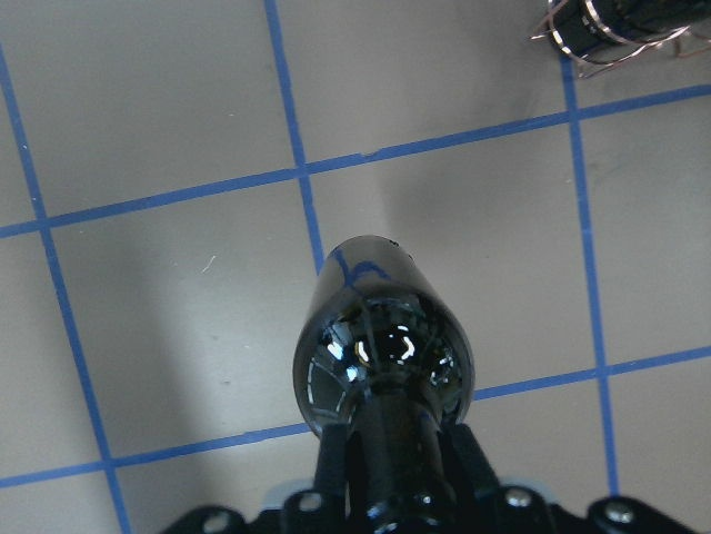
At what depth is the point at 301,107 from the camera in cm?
46.9

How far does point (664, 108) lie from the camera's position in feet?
1.55

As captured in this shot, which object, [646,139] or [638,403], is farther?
[638,403]

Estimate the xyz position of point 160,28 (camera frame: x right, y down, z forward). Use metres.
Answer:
(-0.180, -0.210, 0.457)

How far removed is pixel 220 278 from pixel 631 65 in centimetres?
42.8

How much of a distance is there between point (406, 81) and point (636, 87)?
0.692 feet

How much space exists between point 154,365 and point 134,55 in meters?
0.29

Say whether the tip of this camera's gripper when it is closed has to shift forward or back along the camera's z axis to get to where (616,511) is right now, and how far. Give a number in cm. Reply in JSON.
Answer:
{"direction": "back", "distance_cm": 5.5}

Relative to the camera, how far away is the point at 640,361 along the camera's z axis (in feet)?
1.66

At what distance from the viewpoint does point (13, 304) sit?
1.614ft

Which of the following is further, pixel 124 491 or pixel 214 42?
pixel 124 491

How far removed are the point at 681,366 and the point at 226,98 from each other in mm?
510

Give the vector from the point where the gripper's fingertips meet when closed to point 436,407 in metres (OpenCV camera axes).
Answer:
(0.014, -0.012, 0.012)

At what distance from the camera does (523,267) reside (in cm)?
49.3

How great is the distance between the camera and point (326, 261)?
316 millimetres

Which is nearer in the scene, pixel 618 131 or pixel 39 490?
pixel 618 131

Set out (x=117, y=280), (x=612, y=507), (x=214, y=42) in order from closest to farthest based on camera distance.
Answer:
(x=612, y=507) → (x=214, y=42) → (x=117, y=280)

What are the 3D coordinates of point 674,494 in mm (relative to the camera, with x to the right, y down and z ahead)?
(324, 239, 529)

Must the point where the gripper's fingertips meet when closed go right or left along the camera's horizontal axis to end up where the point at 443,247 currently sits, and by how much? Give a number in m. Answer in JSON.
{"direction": "right", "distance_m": 0.067}

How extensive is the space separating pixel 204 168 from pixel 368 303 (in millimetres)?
331

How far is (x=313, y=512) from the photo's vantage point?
109 millimetres

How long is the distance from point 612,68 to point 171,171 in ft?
1.36

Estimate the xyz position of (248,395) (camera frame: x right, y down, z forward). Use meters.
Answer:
(-0.113, 0.130, 0.507)

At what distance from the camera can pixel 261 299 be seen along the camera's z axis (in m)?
0.49

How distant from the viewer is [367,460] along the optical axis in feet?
0.43

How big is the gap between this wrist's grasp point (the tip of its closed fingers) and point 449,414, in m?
0.04

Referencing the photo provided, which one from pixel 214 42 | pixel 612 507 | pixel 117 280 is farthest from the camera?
pixel 117 280
